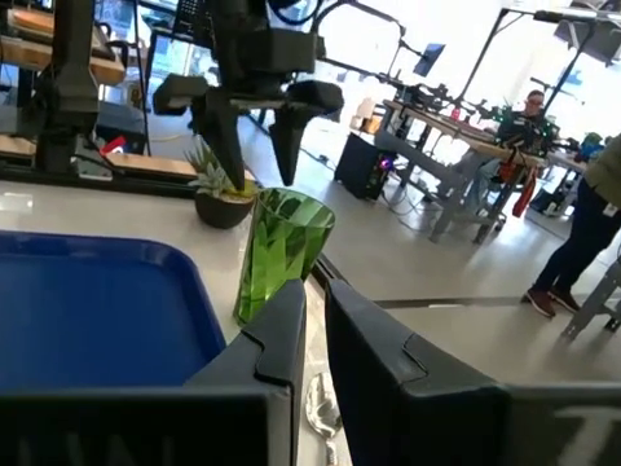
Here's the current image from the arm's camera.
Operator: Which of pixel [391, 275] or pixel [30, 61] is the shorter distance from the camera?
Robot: pixel [30, 61]
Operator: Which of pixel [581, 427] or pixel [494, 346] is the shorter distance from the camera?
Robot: pixel [581, 427]
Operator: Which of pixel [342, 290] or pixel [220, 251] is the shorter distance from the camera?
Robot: pixel [342, 290]
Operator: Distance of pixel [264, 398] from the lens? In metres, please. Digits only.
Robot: 0.036
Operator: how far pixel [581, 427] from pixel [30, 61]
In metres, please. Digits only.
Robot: 1.674
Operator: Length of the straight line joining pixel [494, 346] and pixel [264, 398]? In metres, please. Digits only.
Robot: 2.632
